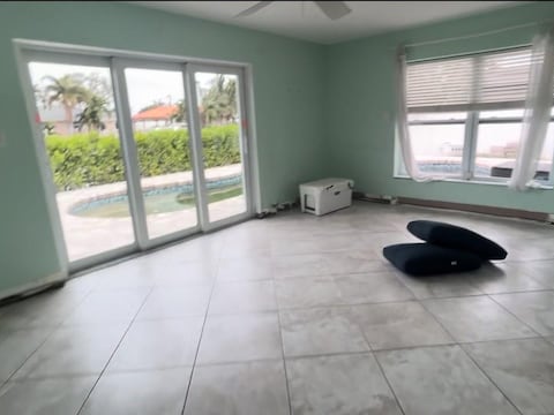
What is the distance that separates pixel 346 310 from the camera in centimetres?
227

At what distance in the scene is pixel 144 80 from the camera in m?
3.06

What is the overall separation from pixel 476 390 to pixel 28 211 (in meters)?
3.06

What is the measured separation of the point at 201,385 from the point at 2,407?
3.10 ft

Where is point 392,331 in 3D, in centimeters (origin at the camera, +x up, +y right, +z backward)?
(-76, 71, -203)

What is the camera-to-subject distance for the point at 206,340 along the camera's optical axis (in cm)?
201

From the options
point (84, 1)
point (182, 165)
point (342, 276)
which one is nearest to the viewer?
point (84, 1)

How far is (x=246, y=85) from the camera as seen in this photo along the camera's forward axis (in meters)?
4.12

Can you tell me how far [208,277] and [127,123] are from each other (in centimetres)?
160

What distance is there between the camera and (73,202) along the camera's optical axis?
267cm

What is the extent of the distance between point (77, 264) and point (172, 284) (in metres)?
0.97

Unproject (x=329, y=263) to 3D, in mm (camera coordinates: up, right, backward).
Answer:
(-516, 482, -3039)

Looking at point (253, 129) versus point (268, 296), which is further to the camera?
point (253, 129)

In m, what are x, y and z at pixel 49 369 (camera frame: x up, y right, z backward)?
(-0.90, -1.27, -1.82)

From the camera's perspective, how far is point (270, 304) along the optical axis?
7.80 feet

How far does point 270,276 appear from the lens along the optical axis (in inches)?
112

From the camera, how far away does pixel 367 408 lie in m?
1.49

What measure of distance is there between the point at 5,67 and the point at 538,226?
4.88m

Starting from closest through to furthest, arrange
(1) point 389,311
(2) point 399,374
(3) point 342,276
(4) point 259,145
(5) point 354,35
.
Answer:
(5) point 354,35
(2) point 399,374
(1) point 389,311
(3) point 342,276
(4) point 259,145

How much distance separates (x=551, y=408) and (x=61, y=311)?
9.59 feet

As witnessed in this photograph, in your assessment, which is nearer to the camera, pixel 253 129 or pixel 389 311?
pixel 389 311

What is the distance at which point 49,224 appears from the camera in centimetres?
258
